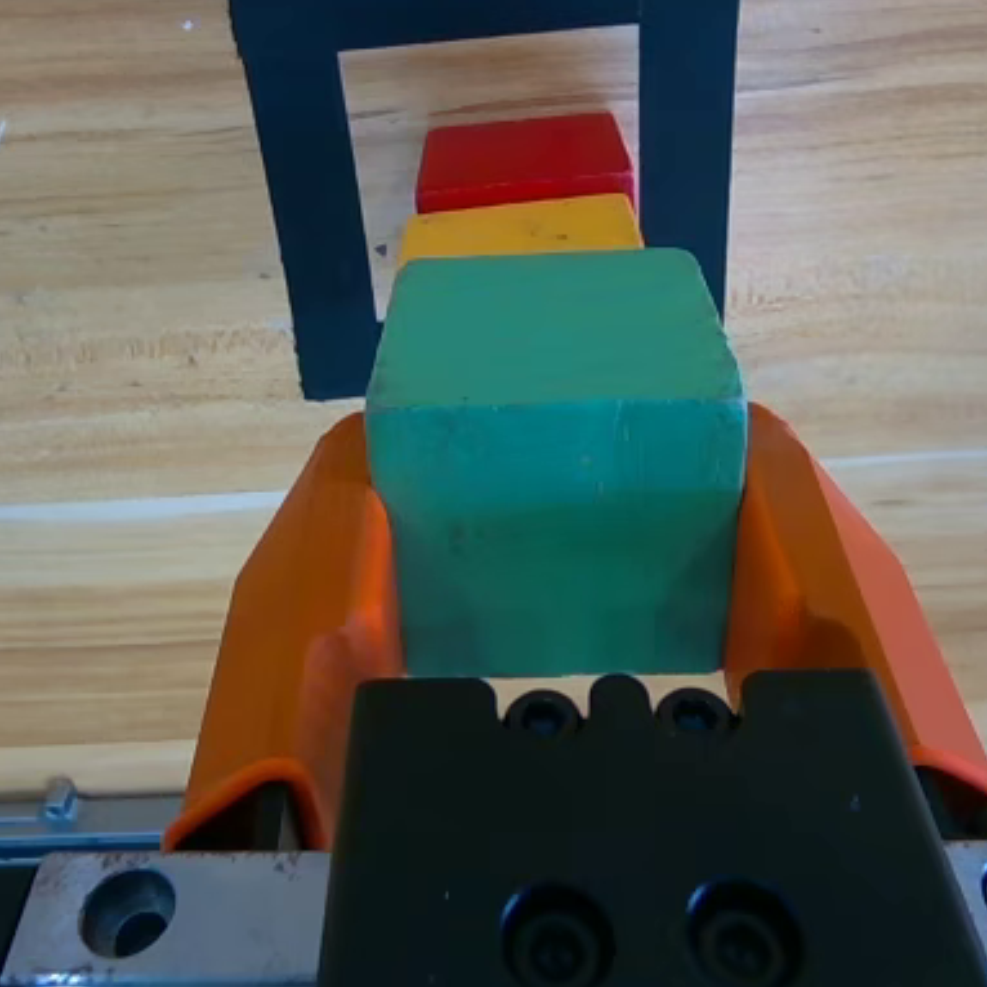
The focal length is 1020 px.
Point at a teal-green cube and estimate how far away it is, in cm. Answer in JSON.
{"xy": [555, 416], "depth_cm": 11.2}
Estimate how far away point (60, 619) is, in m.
0.288
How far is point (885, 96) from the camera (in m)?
0.213
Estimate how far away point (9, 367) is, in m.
0.247
